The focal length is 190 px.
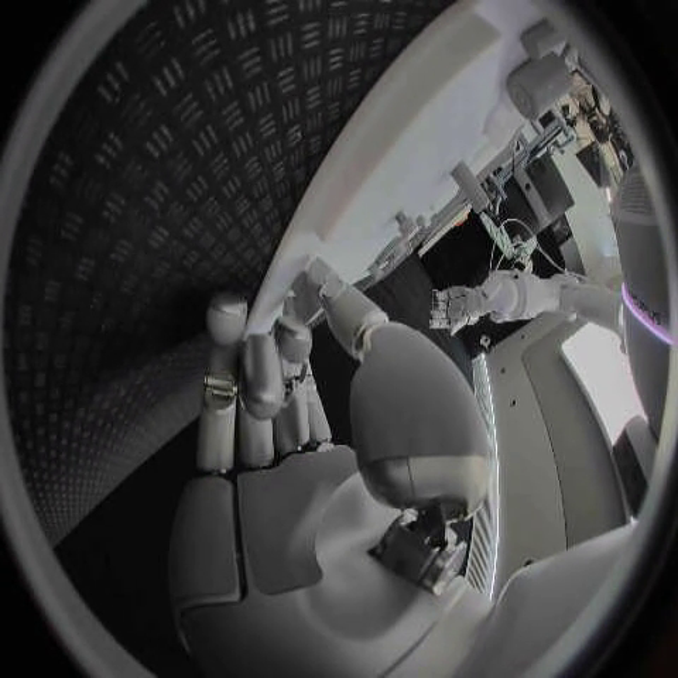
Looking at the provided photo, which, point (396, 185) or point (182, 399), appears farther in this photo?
point (182, 399)

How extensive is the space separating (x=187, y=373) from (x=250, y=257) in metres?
0.090

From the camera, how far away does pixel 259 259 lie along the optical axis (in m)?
0.091

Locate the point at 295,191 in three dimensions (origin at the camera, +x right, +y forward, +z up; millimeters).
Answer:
(-16, 71, 50)

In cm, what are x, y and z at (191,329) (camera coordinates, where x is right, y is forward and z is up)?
(-7.7, 8.6, 0.4)

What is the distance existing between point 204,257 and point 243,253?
2.0cm

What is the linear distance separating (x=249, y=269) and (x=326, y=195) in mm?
49

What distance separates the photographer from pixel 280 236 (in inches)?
3.49

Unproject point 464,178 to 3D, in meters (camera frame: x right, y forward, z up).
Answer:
(0.106, 0.113, 0.104)

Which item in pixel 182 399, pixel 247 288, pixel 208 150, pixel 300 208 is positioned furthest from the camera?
pixel 182 399

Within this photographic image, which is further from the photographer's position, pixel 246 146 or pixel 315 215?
pixel 315 215

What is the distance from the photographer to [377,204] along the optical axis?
0.287 ft

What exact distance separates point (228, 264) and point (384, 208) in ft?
0.286

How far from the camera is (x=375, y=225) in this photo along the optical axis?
0.364 ft

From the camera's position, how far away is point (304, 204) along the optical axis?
0.078m

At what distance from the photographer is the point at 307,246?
0.104m

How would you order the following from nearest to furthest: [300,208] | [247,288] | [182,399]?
1. [300,208]
2. [247,288]
3. [182,399]

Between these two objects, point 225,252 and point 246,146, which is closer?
point 246,146

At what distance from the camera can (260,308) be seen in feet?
0.416

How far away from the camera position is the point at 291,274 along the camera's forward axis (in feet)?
0.390

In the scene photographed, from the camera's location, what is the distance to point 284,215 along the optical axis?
0.259 feet

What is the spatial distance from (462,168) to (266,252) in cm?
16.1
